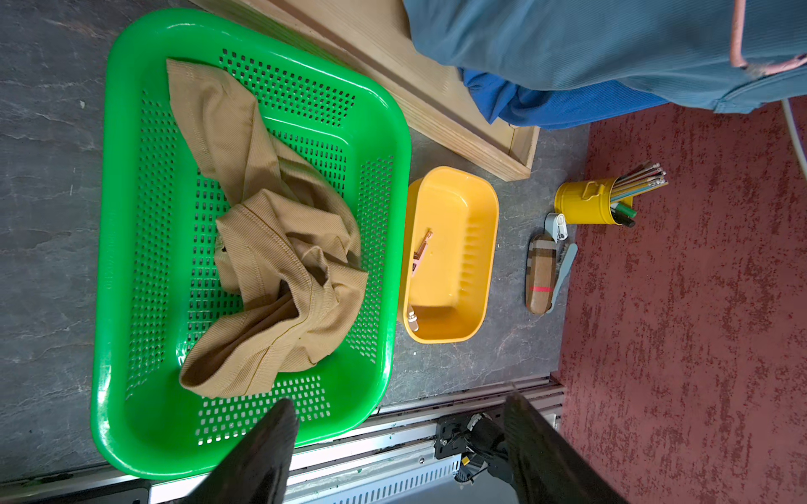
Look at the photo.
Operator check: the green basket seen at x=164, y=433 left or right of TCP? -> left
Is the green basket seen at x=164, y=433 still farther away than 20 centimeters along the line the tool tip is pointing? -> nope
Which way must you shift to be aligned with the yellow tray seen at x=452, y=202: left or right? -> right
Looking through the gripper camera, what's the vertical distance between the gripper's aim line and the green basket seen at x=164, y=433? (in cm) -> down: 17.0
Would the gripper still be short of the yellow tray seen at x=452, y=202 after advancing 60 centimeters in the direction it points? -> nope
